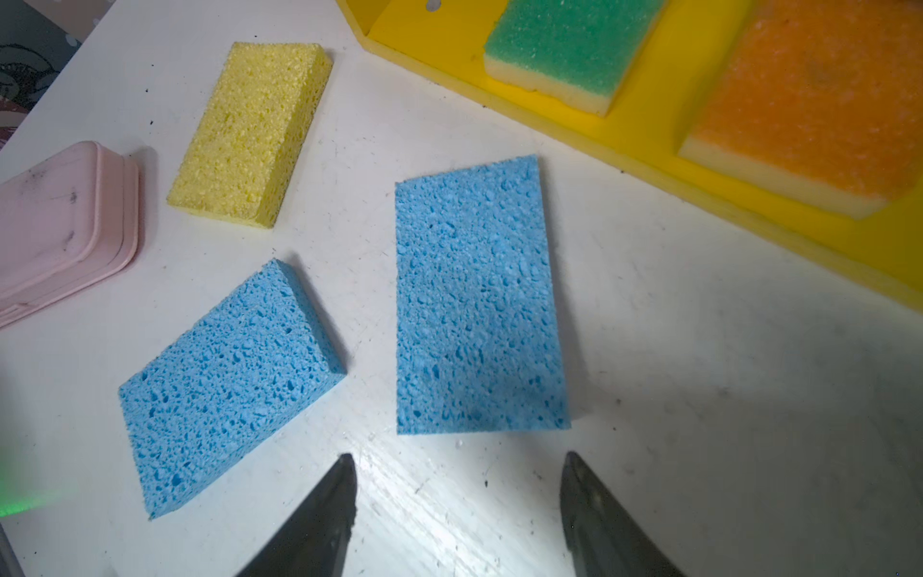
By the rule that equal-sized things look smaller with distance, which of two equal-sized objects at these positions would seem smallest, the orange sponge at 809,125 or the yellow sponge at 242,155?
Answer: The yellow sponge.
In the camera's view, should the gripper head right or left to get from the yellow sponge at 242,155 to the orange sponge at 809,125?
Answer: Right.
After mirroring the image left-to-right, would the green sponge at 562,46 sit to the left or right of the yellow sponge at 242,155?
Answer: Left.
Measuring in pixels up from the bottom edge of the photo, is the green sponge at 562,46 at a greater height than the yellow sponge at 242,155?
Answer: Yes.
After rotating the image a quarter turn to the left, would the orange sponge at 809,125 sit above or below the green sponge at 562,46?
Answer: Above.
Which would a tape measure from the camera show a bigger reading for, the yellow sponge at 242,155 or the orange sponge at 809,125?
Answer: The yellow sponge.
